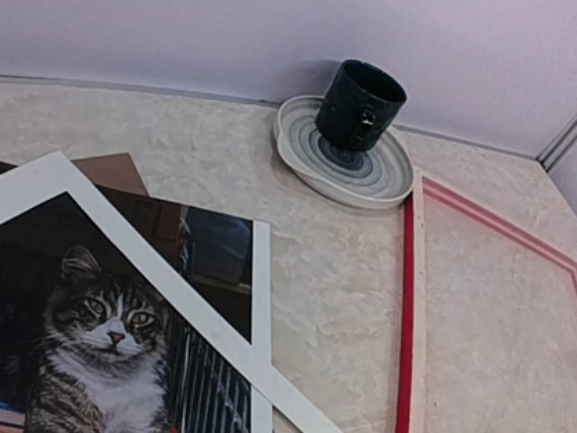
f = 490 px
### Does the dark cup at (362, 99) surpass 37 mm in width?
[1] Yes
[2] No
1

